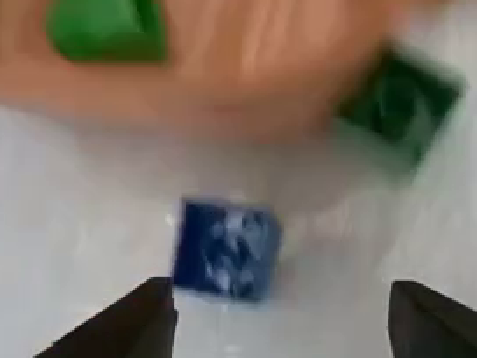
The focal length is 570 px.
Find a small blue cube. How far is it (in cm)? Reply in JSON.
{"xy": [227, 250], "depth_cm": 19.5}
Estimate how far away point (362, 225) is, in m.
0.215
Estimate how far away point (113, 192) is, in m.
0.231
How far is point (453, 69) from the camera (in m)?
0.213
